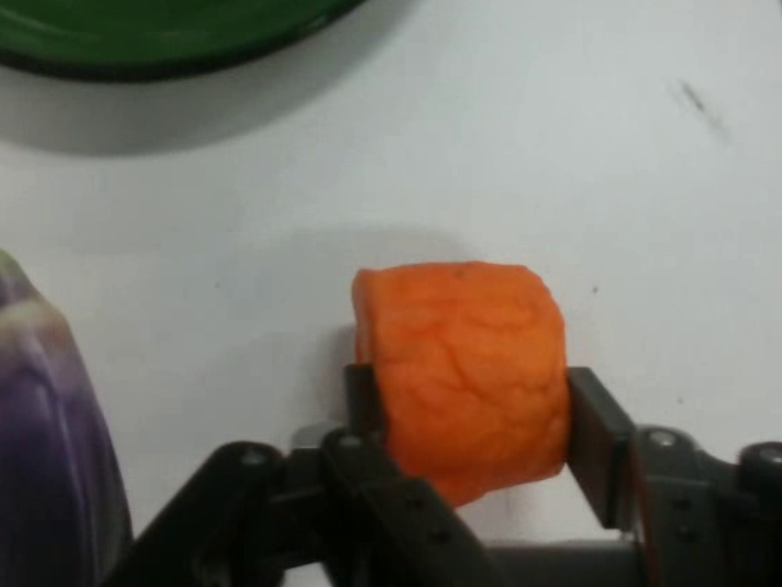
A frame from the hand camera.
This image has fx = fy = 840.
**What's the orange chunk at 466,371's width? [centimetres]**
3.8

**For the log: distance between the orange chunk at 466,371 and the dark green plate at 174,53? [centimetres]**
13.0

**How long is it, the orange chunk at 466,371? [centimetres]**
5.4

**Work out how far the orange chunk at 466,371 is from the camera's viewpoint. [centimetres]**
16.8

